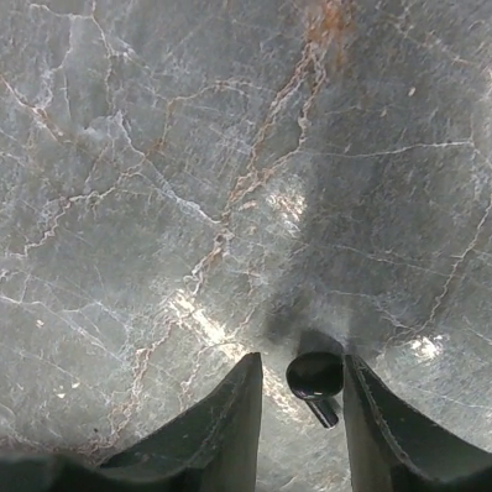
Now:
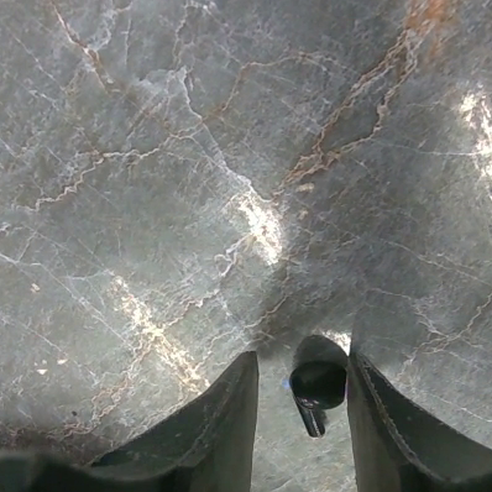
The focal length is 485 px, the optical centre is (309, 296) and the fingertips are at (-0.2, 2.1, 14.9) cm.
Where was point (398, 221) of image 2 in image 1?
[341, 225]
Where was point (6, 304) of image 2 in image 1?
[20, 340]
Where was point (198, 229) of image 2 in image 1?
[163, 255]
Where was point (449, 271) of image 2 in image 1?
[400, 266]
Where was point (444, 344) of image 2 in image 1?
[411, 336]
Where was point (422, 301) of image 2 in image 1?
[380, 297]
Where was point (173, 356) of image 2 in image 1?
[167, 372]
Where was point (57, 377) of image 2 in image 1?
[75, 399]
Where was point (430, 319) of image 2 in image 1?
[392, 314]
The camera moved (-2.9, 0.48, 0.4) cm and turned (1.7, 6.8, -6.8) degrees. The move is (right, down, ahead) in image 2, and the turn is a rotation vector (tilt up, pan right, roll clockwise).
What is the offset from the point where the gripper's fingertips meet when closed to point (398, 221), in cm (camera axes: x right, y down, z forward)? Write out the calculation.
Same point in image 1: (341, 225)
Lens distortion: small
Without the rotation = (341, 225) rotated by (-1.7, -6.8, 6.8) degrees = (291, 241)
Parallax in x = 291 - 398 = -107 px
Pixels from centre = 291 - 309 = -18 px
Depth = (focal length · move right - pixels from centre · move ahead) / parallax = (485 · (-2.9) - (-18) · 0.4) / (-107) = (-1406.5 - (-7.2)) / (-107) = -1399.3 / (-107) = 13.1 cm
Right of the camera = (x - centre x) · depth / focal length = (398 - 309) · 13.1 / 485 = 2.4 cm
Down from the camera = (y - centre y) · depth / focal length = (221 - 296) · 13.1 / 485 = -2.0 cm
Offset = (right, down, depth) - fingertips = (2.4, -2.0, 13.1) - (-0.2, 2.1, 14.9) = (2.6, -4.1, -1.8) cm
Would closing now pinch that exact spot? no
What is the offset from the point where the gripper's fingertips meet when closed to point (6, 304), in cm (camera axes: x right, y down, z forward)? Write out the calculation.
Same point in image 1: (20, 340)
Lens distortion: small
Without the rotation = (20, 340) rotated by (-1.7, -6.8, 6.8) degrees = (-70, 318)
Parallax in x = -70 - 6 = -76 px
Pixels from centre = -70 - 309 = -379 px
Depth = (focal length · move right - pixels from centre · move ahead) / parallax = (485 · (-2.9) - (-379) · 0.4) / (-76) = (-1406.5 - (-151.6)) / (-76) = -1254.9 / (-76) = 16.5 cm
Right of the camera = (x - centre x) · depth / focal length = (6 - 309) · 16.5 / 485 = -10.3 cm
Down from the camera = (y - centre y) · depth / focal length = (304 - 296) · 16.5 / 485 = 0.3 cm
Offset = (right, down, depth) - fingertips = (-10.3, 0.3, 16.5) - (-0.2, 2.1, 14.9) = (-10.1, -1.8, 1.6) cm
Would closing now pinch that exact spot? no
